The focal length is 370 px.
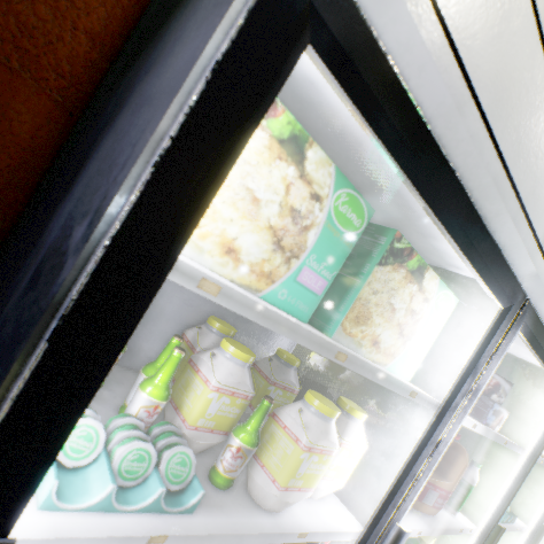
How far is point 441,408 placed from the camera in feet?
3.09

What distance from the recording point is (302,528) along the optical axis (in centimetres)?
84

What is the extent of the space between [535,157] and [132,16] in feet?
3.74

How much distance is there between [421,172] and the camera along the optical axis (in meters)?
0.62

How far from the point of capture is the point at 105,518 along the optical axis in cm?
58

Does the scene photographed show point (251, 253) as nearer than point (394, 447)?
Yes

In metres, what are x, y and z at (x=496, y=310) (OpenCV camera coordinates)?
(0.65, 0.11, 1.04)

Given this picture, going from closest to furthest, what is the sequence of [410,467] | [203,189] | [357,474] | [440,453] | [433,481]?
1. [203,189]
2. [410,467]
3. [440,453]
4. [357,474]
5. [433,481]

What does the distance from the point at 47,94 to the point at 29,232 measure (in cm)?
50

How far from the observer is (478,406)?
4.91ft

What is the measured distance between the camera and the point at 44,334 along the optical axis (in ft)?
1.34

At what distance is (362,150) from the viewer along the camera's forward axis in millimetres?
806

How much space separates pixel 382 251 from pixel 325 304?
0.59ft

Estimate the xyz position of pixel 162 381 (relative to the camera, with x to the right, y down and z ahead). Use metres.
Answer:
(-0.24, 0.24, 0.79)

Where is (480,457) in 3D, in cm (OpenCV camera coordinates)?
(104, 92, 172)

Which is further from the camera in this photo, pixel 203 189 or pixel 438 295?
pixel 438 295

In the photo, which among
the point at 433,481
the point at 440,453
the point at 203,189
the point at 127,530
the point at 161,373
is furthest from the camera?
the point at 433,481

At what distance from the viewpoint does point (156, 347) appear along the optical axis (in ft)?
3.92

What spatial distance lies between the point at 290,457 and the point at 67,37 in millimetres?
1252

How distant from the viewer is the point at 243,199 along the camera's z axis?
62cm

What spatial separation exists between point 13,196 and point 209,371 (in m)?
0.78

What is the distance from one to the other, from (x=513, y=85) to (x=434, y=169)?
205 millimetres

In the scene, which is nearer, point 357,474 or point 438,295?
point 438,295
